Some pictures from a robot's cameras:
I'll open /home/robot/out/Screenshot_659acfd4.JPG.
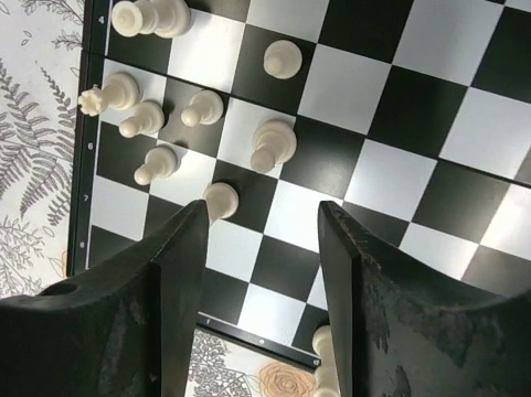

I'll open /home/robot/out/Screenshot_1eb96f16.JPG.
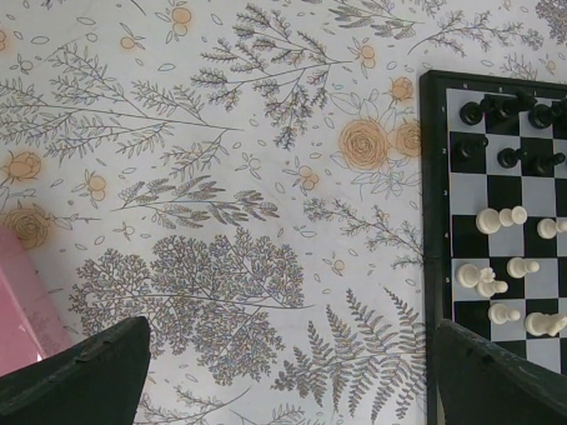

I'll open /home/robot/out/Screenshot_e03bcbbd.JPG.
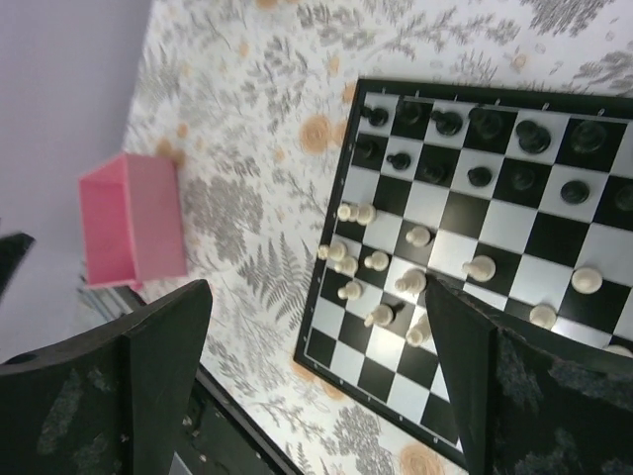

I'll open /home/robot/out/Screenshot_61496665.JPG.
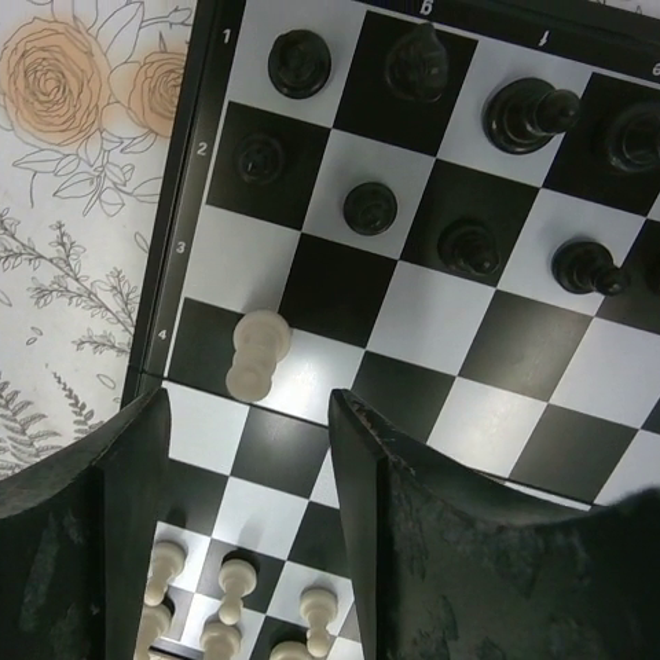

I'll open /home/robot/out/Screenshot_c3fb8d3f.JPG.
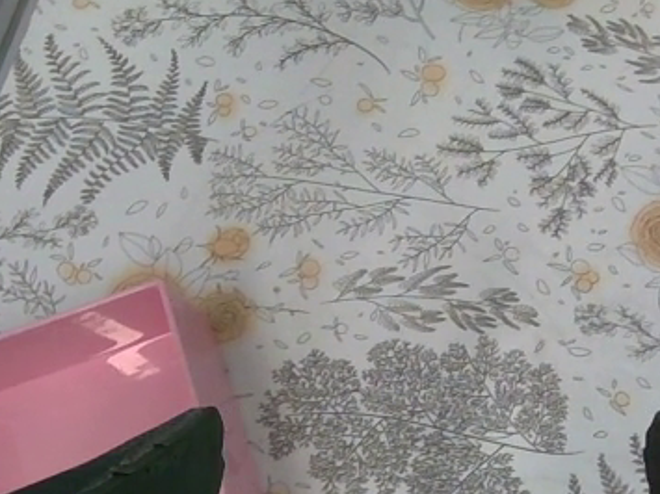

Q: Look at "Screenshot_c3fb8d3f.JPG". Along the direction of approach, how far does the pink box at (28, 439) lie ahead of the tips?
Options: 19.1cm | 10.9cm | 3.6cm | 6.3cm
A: 10.9cm
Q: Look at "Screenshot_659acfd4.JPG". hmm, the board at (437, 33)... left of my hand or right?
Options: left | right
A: right
